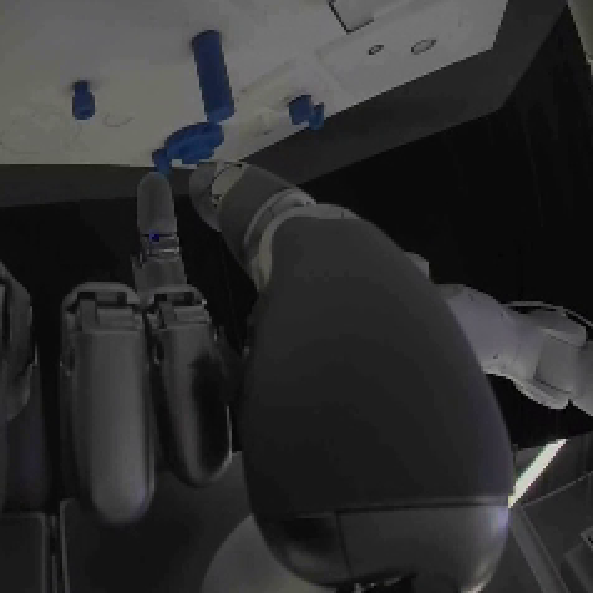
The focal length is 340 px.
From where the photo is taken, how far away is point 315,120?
0.323 meters

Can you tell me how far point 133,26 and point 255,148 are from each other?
316 mm

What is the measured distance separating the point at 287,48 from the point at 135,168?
0.738 feet

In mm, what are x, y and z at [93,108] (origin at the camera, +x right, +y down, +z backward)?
(-106, -81, -145)

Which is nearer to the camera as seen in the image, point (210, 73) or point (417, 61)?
point (210, 73)

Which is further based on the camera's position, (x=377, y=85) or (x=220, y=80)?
(x=377, y=85)

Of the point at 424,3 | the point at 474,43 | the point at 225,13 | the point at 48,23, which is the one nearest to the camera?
the point at 48,23

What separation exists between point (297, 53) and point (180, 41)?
0.356 ft

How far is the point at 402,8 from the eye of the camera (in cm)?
19.2

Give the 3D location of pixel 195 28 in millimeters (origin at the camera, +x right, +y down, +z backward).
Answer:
(-48, -109, -143)

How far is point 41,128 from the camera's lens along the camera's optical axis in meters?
0.179

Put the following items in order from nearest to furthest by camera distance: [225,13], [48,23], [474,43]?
[48,23] → [225,13] → [474,43]

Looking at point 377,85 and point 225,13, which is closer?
point 225,13

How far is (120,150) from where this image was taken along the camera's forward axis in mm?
277

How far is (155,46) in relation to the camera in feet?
0.467

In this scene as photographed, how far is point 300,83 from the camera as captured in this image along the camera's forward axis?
0.871 ft

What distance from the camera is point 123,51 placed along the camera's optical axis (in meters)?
0.134

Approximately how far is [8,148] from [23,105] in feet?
0.195

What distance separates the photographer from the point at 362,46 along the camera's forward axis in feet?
0.755

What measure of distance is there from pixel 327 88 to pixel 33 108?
249 mm

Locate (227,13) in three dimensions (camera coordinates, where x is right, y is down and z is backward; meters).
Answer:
(-0.031, -0.114, -0.142)

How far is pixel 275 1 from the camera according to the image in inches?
6.38
